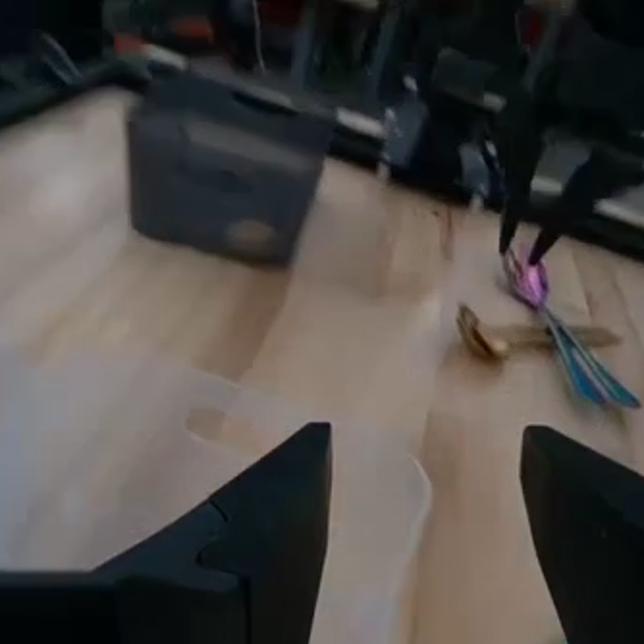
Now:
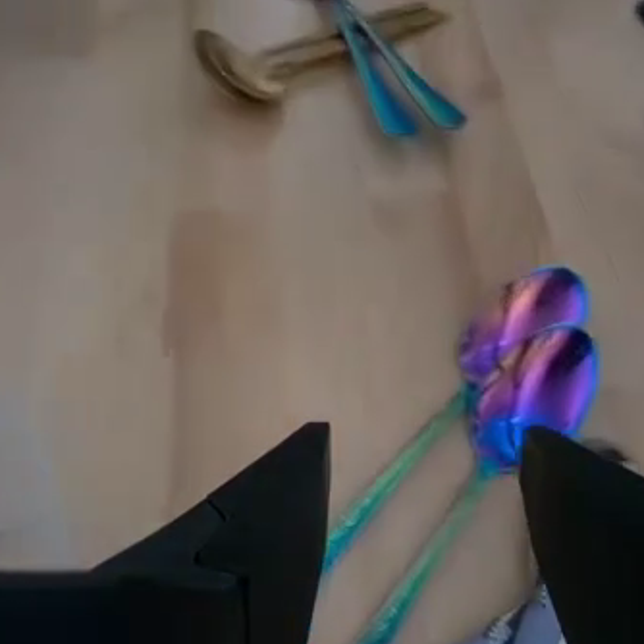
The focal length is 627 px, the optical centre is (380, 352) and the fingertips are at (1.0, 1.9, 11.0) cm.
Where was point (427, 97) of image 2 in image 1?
[611, 383]
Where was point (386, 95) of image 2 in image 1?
[582, 375]
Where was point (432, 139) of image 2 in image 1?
[614, 413]
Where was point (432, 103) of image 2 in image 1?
[615, 388]
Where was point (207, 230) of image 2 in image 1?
[452, 426]
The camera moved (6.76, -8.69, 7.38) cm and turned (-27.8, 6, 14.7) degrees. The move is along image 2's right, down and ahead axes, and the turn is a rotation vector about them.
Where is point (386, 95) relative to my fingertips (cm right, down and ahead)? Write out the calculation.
Match in image 1: (582, 375)
Lens distortion: small
Corrected for the turn = (582, 375) rotated by (27.8, -6, -14.7) degrees = (489, 6)
Disparity in x = 489 - 386 = 103 px
Pixels from centre = 489 - 380 = 109 px
Depth = (focal length * move right - pixels from centre * move ahead) / disparity = (627 * 6.76 - 109 * 7.38) / 103 = (4238.52 - 804.42) / 103 = 3434.1 / 103 = 33.3 cm
Right of the camera = (x - centre x) * depth / focal length = (386 - 380) * 33.3 / 627 = 0.3 cm
Down from the camera = (y - centre y) * depth / focal length = (95 - 352) * 33.3 / 627 = -13.6 cm
Offset = (right, down, depth) - fingertips = (0.3, -13.6, 33.3) - (1.0, 1.9, 11.0) = (-0.7, -15.5, 22.3) cm
Between the fingers? no
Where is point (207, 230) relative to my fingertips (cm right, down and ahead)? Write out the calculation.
Match in image 1: (452, 426)
Lens distortion: small
Corrected for the turn = (452, 426) rotated by (27.8, -6, -14.7) degrees = (364, 100)
Disparity in x = 364 - 207 = 157 px
Pixels from centre = 364 - 380 = -16 px
Depth = (focal length * move right - pixels from centre * move ahead) / disparity = (627 * 6.76 - (-16) * 7.38) / 157 = (4238.52 - (-118.08)) / 157 = 4356.6 / 157 = 27.7 cm
Right of the camera = (x - centre x) * depth / focal length = (207 - 380) * 27.7 / 627 = -7.6 cm
Down from the camera = (y - centre y) * depth / focal length = (230 - 352) * 27.7 / 627 = -5.4 cm
Offset = (right, down, depth) - fingertips = (-7.6, -5.4, 27.7) - (1.0, 1.9, 11.0) = (-8.6, -7.3, 16.7) cm
Between the fingers? no
